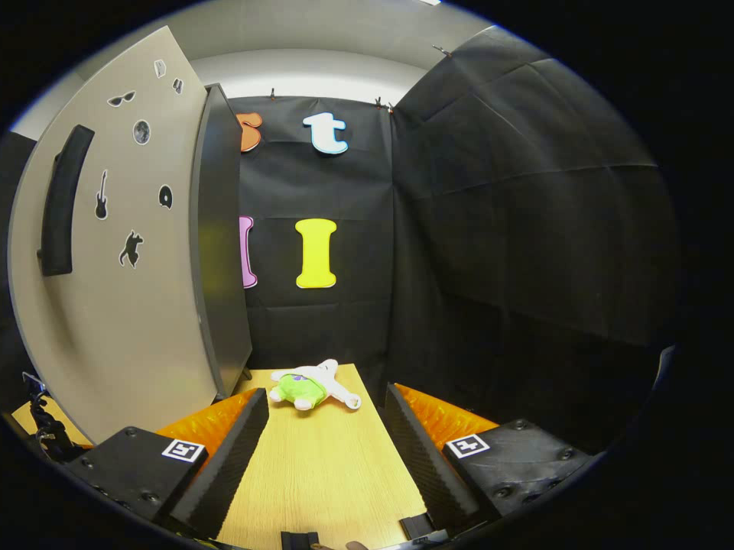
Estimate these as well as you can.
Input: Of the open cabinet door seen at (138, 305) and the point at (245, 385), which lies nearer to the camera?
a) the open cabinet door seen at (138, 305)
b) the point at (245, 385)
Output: a
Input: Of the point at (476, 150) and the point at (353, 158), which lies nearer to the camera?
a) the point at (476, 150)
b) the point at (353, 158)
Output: a
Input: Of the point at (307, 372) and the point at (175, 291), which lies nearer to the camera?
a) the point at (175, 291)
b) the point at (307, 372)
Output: a
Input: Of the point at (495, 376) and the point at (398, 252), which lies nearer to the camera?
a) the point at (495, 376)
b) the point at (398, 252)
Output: a
